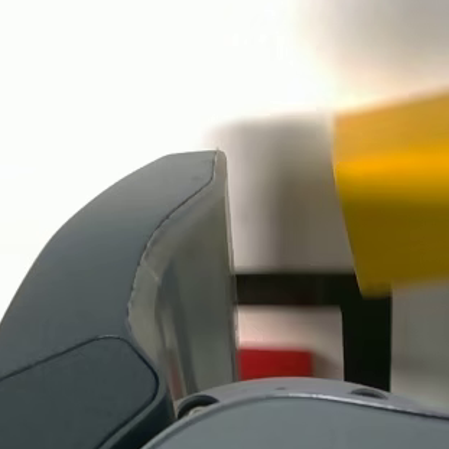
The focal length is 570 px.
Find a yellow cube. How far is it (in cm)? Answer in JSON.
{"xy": [423, 188], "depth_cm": 13.8}
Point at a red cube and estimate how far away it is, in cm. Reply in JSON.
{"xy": [275, 361], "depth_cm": 22.8}
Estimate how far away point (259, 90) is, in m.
0.176
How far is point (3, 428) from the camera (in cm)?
6.6
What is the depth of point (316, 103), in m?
0.175
